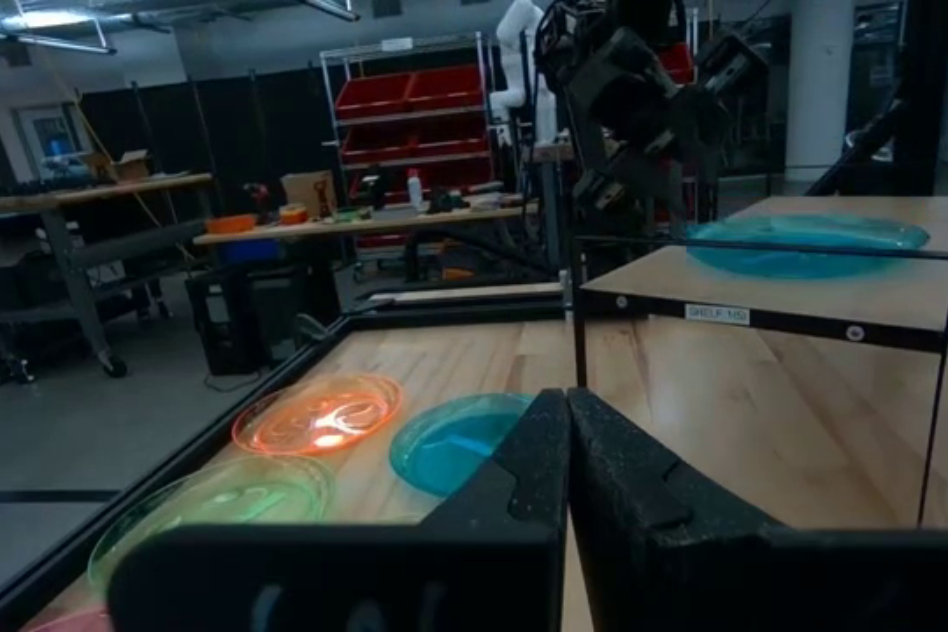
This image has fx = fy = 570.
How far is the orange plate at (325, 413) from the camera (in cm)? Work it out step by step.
True size ≈ 15.8 cm
Opposite edges: (234, 436), (401, 397)
Size in pixels = √((401 − 234)² + (436 − 397)²) = 171 px
Depth = focal length × true size / size in pixels = 570 × 15.8 / 171 = 52.7 cm
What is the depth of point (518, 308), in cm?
78.4
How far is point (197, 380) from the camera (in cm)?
303.1
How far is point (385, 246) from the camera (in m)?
3.806
